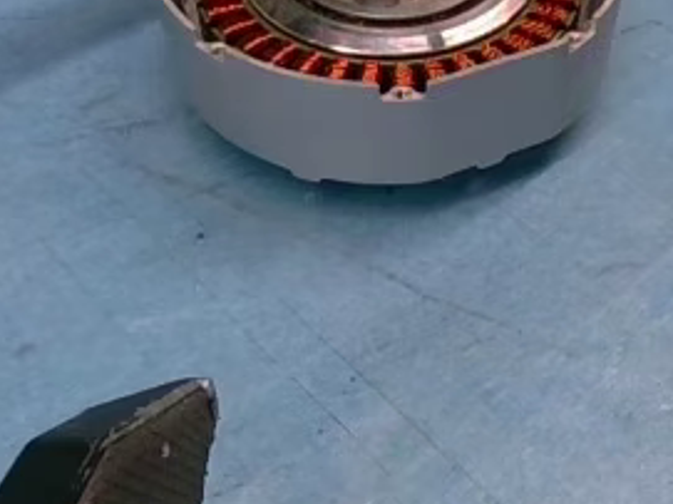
Question: Estimate depth: point x=95, y=137.
Answer: 20.0 centimetres

Question: What's the distance from my viewpoint to point x=525, y=324?
Answer: 17.2 centimetres

Question: Which is the far one, point x=239, y=460 or point x=478, y=172?
Answer: point x=478, y=172

Question: Is point x=259, y=460 less than 8 centimetres away from where the picture was taken? Reply YES or NO.
Answer: NO

Question: How far back from the lens is point x=281, y=100?
Answer: 17.2 centimetres

Question: Could you work out the distance between point x=478, y=172 and point x=423, y=58?
Answer: 2.9 centimetres

Question: distance camera point x=423, y=58
Answer: 17.5 centimetres

